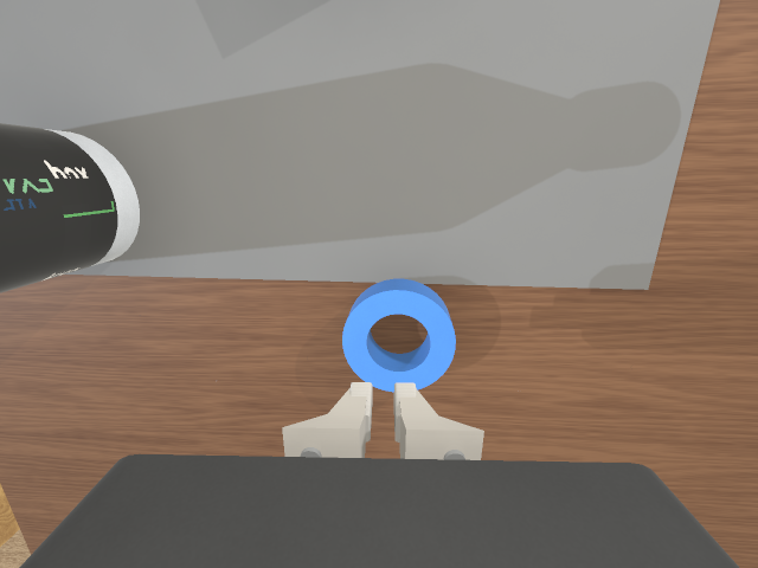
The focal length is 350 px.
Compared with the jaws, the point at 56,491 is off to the left.
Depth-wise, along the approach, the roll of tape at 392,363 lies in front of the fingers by 5.1 cm.
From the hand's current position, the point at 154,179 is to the left.
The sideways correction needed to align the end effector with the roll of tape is 0.5 cm right.
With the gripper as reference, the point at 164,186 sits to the left.
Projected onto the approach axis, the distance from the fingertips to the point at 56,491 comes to 7.8 cm.
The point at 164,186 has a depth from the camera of 17.9 cm.
